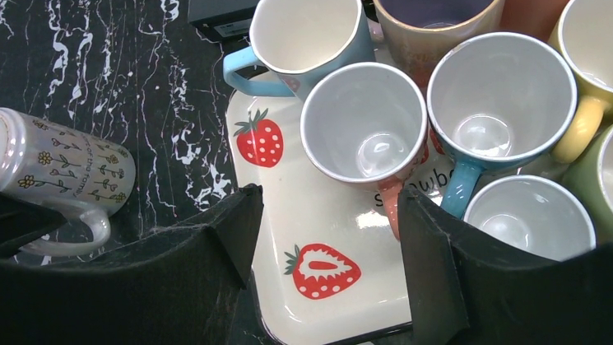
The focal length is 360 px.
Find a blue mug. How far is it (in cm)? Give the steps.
Pixel: (310, 30)
Edges: (224, 78), (360, 2)
Span in pixels = √((360 − 224)² + (78 − 2)²) = 156 px
Actual span ≈ 11.7 cm
Depth = focal length × actual span ÷ span in pixels = 360 × 11.7 ÷ 156 = 27.0 cm
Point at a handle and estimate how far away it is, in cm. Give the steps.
Pixel: (577, 138)
Edges: (562, 162), (597, 98)
Span in pixels = √((597 − 562)² + (162 − 98)²) = 73 px
Actual span ≈ 4.1 cm
Depth = focal length × actual span ÷ span in pixels = 360 × 4.1 ÷ 73 = 20.2 cm
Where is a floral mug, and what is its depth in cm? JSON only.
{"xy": [65, 171], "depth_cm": 30.5}
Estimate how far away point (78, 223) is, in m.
0.39
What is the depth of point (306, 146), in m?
0.23
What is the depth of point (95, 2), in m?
0.48
